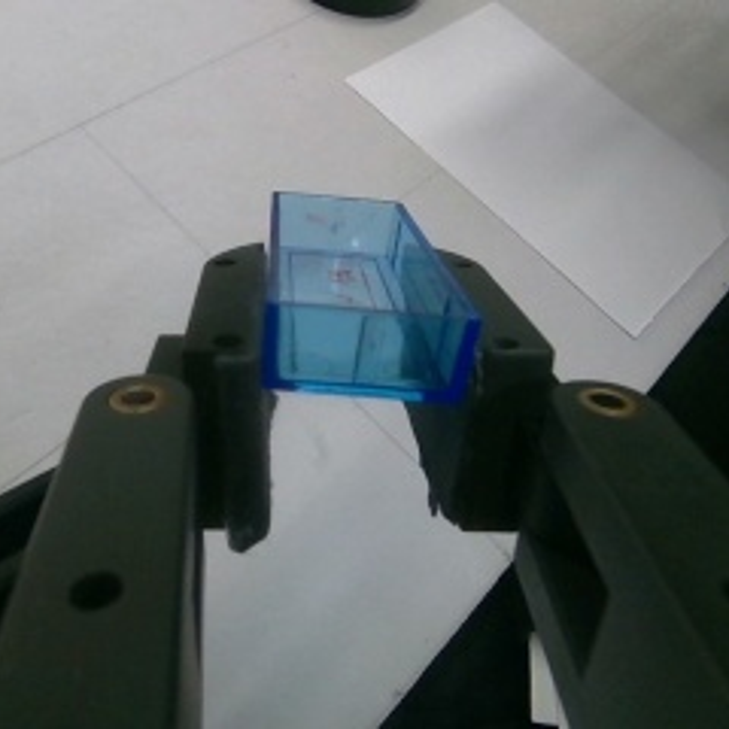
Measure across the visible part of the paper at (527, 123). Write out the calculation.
Actual size ≈ 14.8 cm
Edge pixels: (431, 37), (693, 272)
Size in pixels = √((693 − 431)² + (272 − 37)²) = 352 px
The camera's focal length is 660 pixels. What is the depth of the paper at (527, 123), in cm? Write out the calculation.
Depth = focal length × actual size / size in pixels = 660 × 14.8 / 352 = 27.8 cm
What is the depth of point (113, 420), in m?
0.073
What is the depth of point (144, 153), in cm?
22.9
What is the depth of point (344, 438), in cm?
19.5
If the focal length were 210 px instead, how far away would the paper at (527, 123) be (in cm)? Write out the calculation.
Depth = focal length × actual size / size in pixels = 210 × 14.8 / 352 = 8.8 cm
